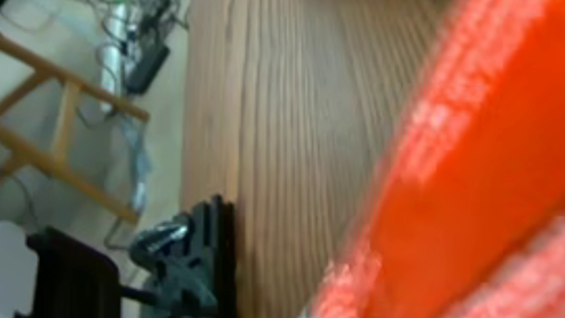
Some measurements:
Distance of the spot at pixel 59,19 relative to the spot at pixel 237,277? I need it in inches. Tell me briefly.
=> Straight line: 124 in.
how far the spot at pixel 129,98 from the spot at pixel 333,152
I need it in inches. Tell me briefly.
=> 84 in or so.
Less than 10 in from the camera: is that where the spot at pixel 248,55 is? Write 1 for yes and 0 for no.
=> 0
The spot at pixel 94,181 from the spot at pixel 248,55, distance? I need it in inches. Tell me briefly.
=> Best guess: 72 in.
